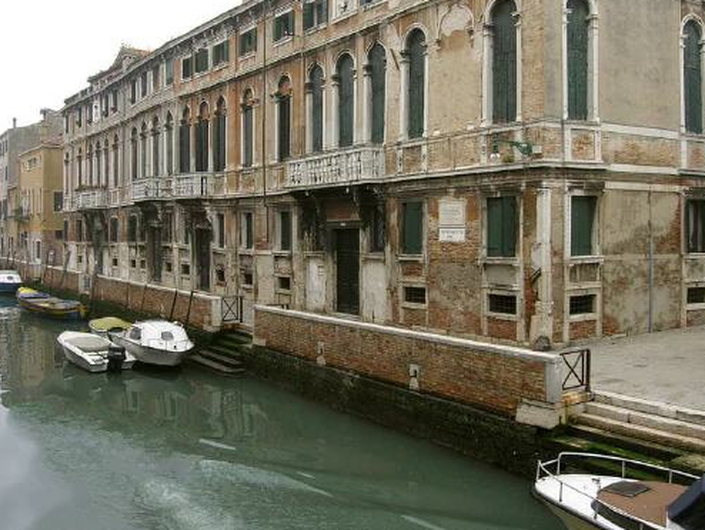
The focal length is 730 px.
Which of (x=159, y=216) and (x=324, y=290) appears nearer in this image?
(x=324, y=290)

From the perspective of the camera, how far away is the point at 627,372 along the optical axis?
11.6 metres

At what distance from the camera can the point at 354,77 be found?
57.8 feet

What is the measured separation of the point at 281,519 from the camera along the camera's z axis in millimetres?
9652

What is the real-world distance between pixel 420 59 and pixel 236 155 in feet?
28.1

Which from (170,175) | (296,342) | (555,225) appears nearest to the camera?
(555,225)

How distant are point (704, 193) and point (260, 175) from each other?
11.7 metres

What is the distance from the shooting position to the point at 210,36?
23.8 metres

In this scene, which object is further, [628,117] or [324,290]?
[324,290]

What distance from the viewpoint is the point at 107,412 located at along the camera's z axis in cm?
1552

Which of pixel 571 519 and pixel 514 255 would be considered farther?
pixel 514 255

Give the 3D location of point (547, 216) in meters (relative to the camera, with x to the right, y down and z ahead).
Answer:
(3.47, -0.87, 13.03)

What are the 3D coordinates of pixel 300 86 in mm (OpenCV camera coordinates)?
(-1412, -4831, 19572)

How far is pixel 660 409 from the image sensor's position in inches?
374

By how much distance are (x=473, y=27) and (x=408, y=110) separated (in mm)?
2452

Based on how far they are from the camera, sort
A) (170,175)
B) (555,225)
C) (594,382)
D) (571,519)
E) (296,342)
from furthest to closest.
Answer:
(170,175)
(296,342)
(555,225)
(594,382)
(571,519)

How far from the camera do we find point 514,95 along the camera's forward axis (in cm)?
1367

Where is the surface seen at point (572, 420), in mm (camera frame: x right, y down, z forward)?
(3041, 2144, 10195)

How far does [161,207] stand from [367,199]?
12.2 meters

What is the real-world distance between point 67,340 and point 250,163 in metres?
7.32

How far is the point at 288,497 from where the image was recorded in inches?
409

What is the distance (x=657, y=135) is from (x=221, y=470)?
10.6 meters

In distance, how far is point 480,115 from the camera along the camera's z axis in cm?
1424
